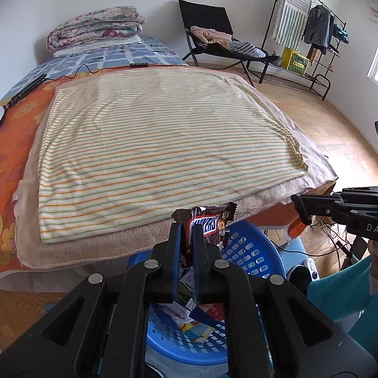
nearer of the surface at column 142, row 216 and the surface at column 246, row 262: surface at column 142, row 216
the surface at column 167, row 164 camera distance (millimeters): 264
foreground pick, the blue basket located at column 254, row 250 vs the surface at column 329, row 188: blue basket located at column 254, row 250
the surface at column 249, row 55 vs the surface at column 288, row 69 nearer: surface at column 249, row 55
